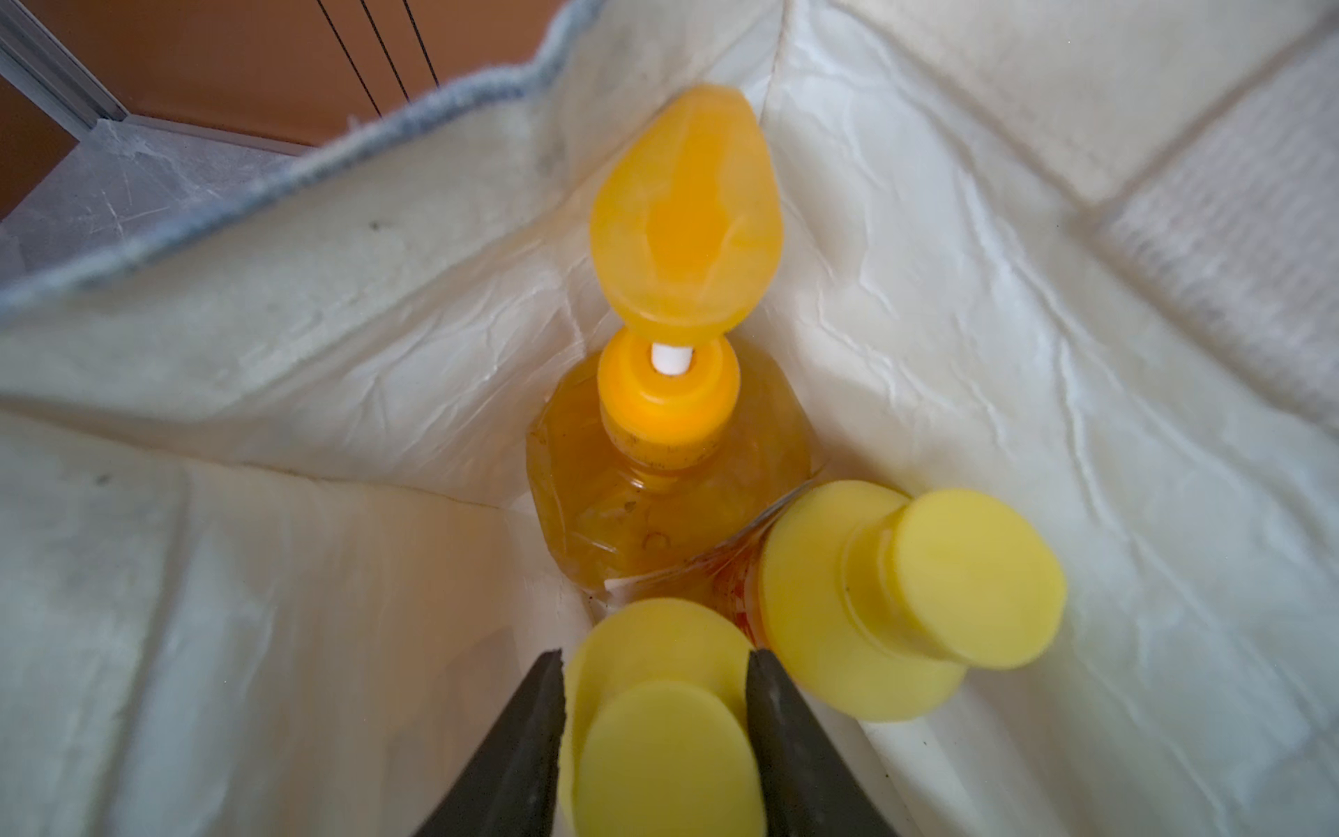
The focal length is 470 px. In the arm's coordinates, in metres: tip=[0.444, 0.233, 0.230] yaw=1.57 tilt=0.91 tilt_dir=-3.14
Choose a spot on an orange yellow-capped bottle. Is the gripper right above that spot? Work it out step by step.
Orange yellow-capped bottle: at (667, 446)
Going straight down, the gripper lands at: (658, 676)
Offset right in the image ≈ 0.002 m
Offset up in the image ≈ 0.047 m
Image right, in the arm's axes = (cos(yaw), sin(yaw)) = (cos(1.57), sin(1.57)) = (0.001, 1.000)
Image up, in the arm's axes = (-sin(yaw), cos(yaw)) = (-1.000, 0.001)
Move = offset right · image right + offset up · image up = 0.002 · (0.001, 1.000) + 0.047 · (-1.000, 0.001) = (-0.047, 0.002) m
New position = tip + move = (0.444, 0.233) + (-0.047, 0.002) = (0.397, 0.235) m
Length of the move = √((-0.047)² + 0.002²) = 0.047 m
Lined up (within 0.02 m)? 0.047 ≥ 0.02, so no
